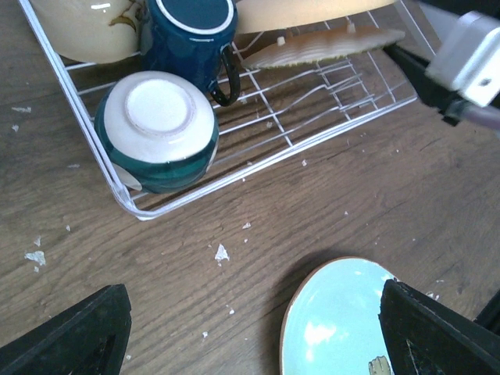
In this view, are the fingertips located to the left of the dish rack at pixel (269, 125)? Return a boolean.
True

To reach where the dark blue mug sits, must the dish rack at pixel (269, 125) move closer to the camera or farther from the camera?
Closer.

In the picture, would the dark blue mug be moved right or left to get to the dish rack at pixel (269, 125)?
Right.

